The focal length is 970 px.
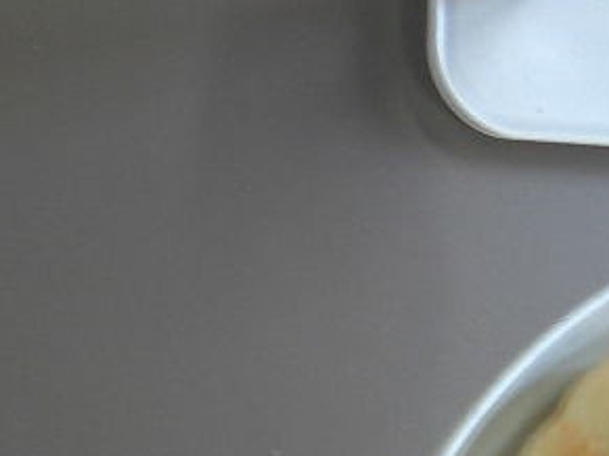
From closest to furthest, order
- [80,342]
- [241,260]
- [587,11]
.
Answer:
1. [80,342]
2. [241,260]
3. [587,11]

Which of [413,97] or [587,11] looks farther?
[587,11]

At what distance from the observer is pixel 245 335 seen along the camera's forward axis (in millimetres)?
341

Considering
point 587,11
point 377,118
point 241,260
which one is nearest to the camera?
point 241,260

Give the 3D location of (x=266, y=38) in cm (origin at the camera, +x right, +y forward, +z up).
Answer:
(-1.4, 35.8, 6.8)

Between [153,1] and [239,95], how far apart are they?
0.044 meters

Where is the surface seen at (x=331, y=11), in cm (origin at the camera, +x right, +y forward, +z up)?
(1.0, 36.7, 7.9)

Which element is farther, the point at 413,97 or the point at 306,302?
the point at 413,97

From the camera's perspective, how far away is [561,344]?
7.13 inches

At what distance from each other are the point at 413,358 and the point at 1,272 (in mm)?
150

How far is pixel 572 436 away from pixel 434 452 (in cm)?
19.1

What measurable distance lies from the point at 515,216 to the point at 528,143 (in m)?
0.029

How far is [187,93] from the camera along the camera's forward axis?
1.137 feet

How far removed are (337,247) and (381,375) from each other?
4.9 centimetres

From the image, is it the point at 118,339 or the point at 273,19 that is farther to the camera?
the point at 273,19

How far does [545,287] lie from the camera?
379 millimetres

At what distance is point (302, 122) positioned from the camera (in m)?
0.358

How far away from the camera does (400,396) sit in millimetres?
355

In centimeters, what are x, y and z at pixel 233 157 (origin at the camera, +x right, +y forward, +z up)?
(-2.5, 34.8, 2.5)

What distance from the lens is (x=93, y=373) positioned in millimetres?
323

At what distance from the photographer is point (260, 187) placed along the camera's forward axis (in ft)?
1.148

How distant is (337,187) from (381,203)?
0.018 m

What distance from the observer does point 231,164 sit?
348mm
